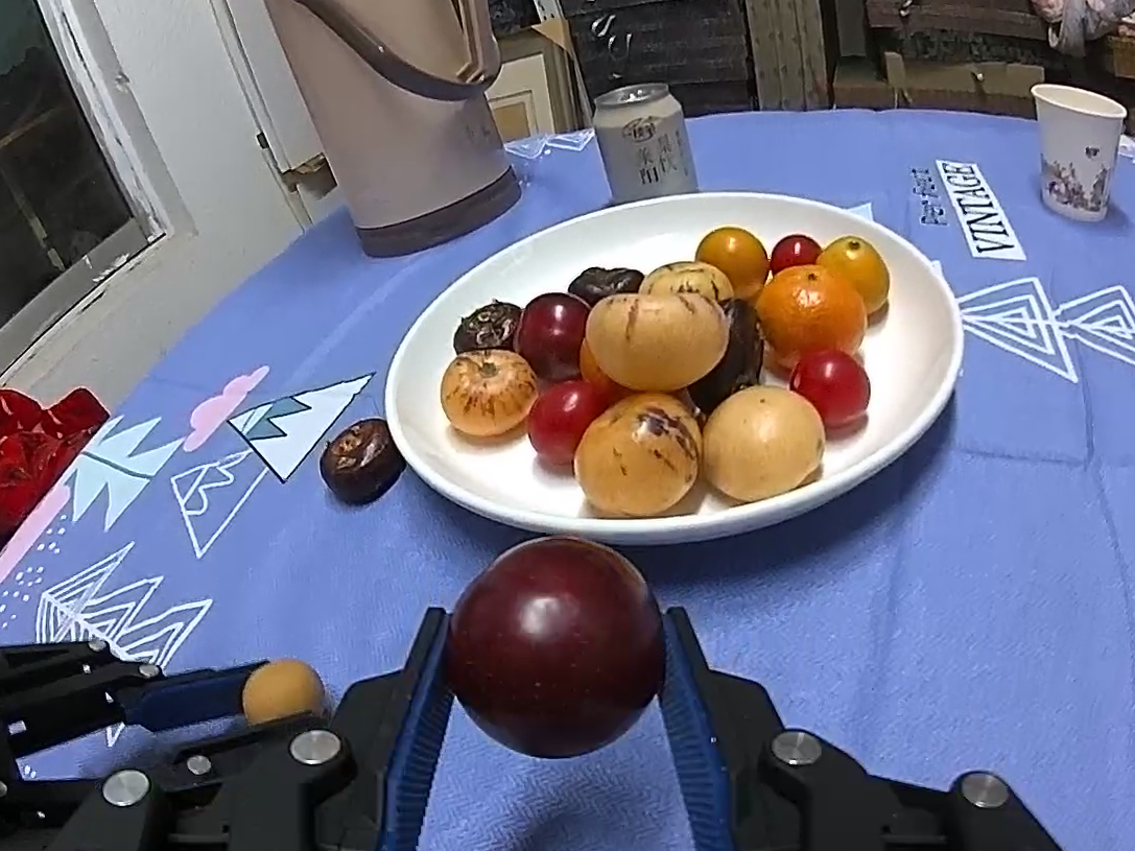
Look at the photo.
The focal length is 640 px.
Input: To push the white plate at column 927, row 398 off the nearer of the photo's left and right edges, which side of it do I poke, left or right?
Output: left
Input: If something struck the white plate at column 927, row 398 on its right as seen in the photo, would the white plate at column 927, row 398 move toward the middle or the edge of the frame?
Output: the middle
